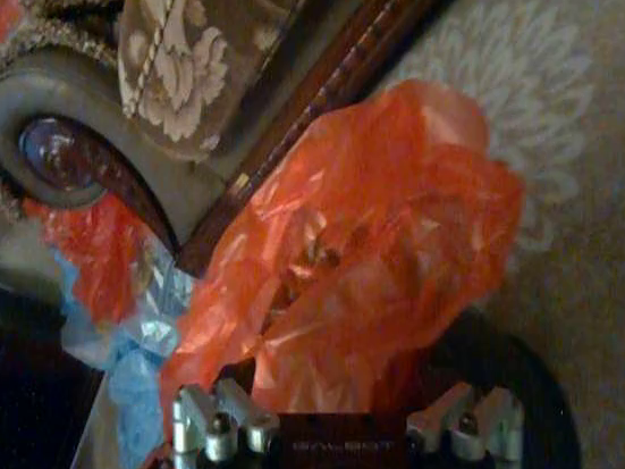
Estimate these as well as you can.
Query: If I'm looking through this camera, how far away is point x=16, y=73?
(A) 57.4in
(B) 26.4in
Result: B
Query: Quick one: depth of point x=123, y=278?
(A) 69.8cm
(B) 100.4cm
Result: B
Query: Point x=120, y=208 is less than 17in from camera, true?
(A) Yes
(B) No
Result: B
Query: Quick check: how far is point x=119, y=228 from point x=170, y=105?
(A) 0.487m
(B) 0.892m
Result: A
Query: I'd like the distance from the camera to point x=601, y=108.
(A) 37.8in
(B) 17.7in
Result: B
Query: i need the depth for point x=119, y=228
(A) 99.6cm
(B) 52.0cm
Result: A
